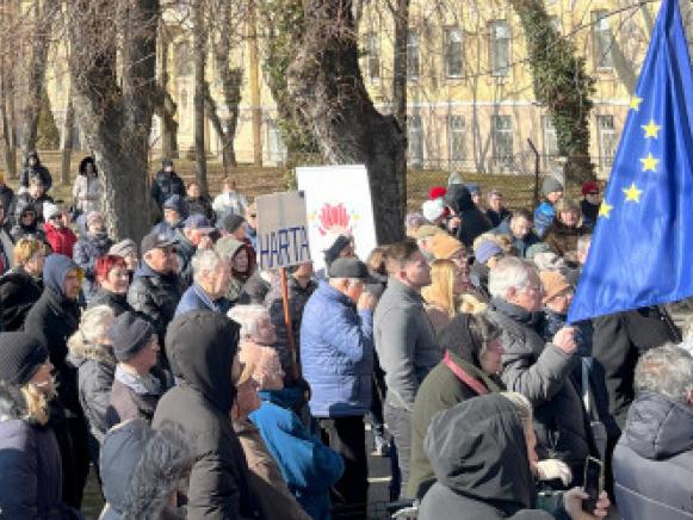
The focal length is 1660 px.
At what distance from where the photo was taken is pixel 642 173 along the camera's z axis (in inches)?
336

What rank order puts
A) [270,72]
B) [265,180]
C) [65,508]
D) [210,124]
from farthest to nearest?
[210,124] → [265,180] → [270,72] → [65,508]

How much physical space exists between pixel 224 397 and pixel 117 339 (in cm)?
194

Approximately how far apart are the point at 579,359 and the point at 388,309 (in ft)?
3.55

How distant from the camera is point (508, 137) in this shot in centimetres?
4263

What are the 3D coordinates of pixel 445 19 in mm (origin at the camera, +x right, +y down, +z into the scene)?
(1004, -2437, 16783)

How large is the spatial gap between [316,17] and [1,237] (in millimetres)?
3541

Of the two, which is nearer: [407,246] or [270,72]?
[407,246]

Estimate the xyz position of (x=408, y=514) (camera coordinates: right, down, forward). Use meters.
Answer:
(0.26, 1.05, 6.83)

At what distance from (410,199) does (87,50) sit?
17112 mm

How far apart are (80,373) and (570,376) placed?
102 inches

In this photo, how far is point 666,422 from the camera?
6.25m

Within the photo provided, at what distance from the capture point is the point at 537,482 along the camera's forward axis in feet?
22.6

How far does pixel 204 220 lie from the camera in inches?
560

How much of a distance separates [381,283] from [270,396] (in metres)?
3.73

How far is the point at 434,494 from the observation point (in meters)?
5.43

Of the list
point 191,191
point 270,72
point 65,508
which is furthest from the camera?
point 270,72

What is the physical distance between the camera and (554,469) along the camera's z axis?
6.68 meters

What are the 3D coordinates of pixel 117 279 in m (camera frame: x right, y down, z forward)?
(-1.44, 0.12, 10.48)

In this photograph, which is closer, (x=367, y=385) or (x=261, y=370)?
(x=261, y=370)

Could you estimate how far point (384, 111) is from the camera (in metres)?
27.7

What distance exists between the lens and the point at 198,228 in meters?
14.0

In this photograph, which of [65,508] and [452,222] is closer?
[65,508]
